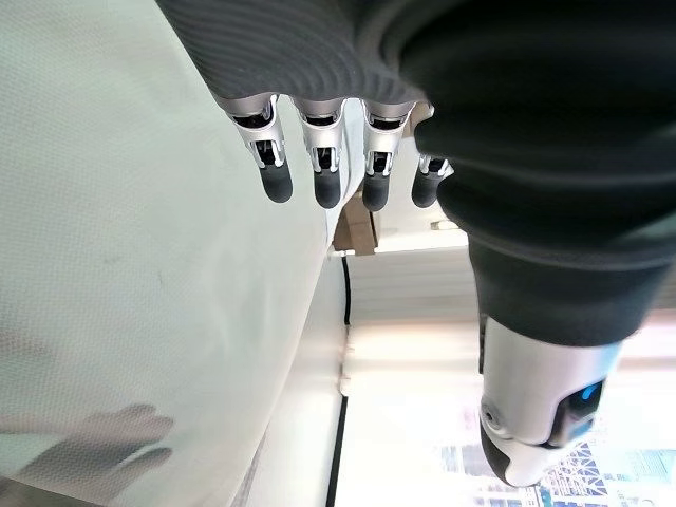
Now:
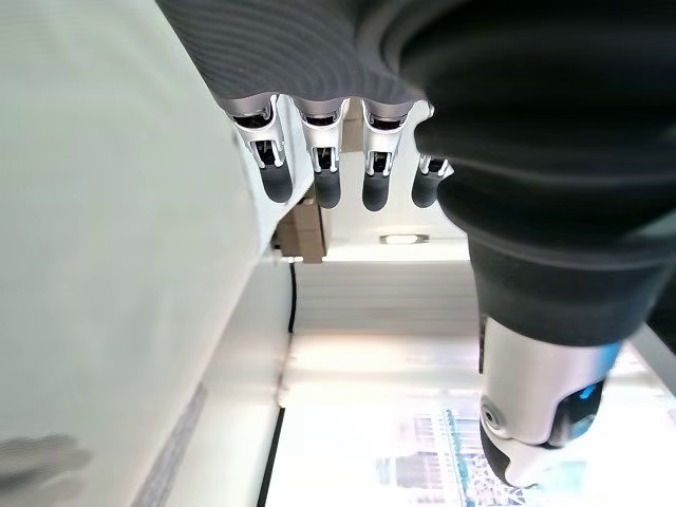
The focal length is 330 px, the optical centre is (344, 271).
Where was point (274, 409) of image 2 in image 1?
[337, 397]
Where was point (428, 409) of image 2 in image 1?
hidden
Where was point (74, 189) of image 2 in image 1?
[203, 203]
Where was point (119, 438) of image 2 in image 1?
[241, 413]
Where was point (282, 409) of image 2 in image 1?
[345, 397]
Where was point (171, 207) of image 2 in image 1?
[266, 212]
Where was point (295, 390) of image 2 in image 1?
[355, 379]
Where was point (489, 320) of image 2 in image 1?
on the gripper
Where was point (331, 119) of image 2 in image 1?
on the gripper
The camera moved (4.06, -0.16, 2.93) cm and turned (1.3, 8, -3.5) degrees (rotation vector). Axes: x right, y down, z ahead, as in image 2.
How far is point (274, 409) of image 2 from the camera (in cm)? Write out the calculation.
In image 1: (337, 397)
Lens distortion: small
With the camera's turn undone = (337, 397) rotated by (-1.3, -8, 3.5) degrees = (282, 405)
Shift in x = 282 - 274 = 8 px, too small to triangulate
Estimated depth: about 194.1 cm
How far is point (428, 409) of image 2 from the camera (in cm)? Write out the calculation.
In image 1: hidden, so can't triangulate
Estimated depth: about 192.0 cm
